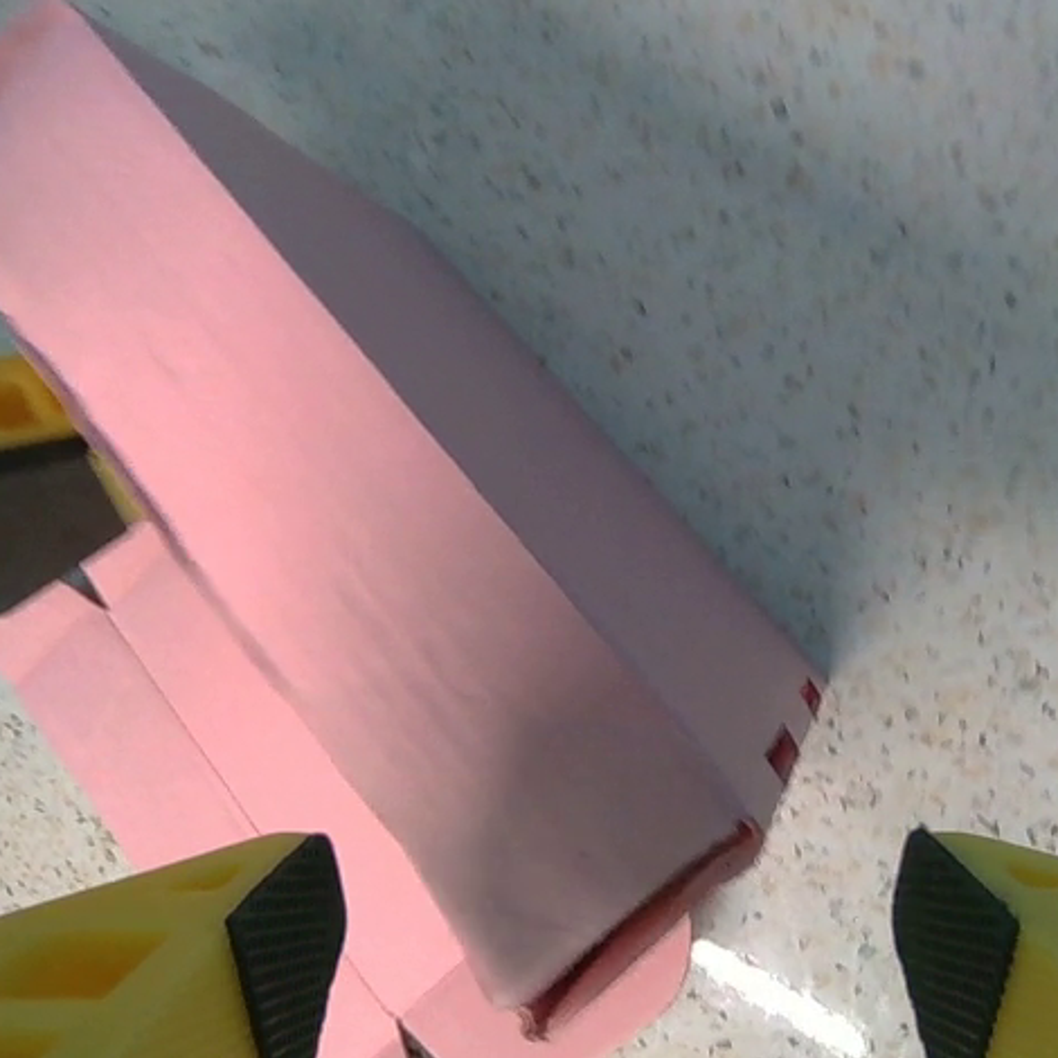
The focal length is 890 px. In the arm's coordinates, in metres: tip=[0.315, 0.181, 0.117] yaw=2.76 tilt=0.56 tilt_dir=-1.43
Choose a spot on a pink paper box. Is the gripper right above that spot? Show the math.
Pink paper box: pixel (534, 676)
Spot straight below the gripper: (647, 842)
Offset right in the image: about -0.015 m
Offset up in the image: about 0.020 m
Image right, in the arm's axes = (cos(yaw), sin(yaw)) = (cos(2.76), sin(2.76)) = (-0.928, 0.372)
Image up, in the arm's axes = (-sin(yaw), cos(yaw)) = (-0.372, -0.928)
Move = offset right * image right + offset up * image up = -0.015 * (-0.928, 0.372) + 0.020 * (-0.372, -0.928) = (0.006, -0.024) m
Target = tip + move = (0.315, 0.181) + (0.006, -0.024) = (0.321, 0.157) m
Distance to move = sqrt(0.006^2 + (-0.024)^2) = 0.025 m
Lined up (within 0.02 m)? 0.025 >= 0.02, so no
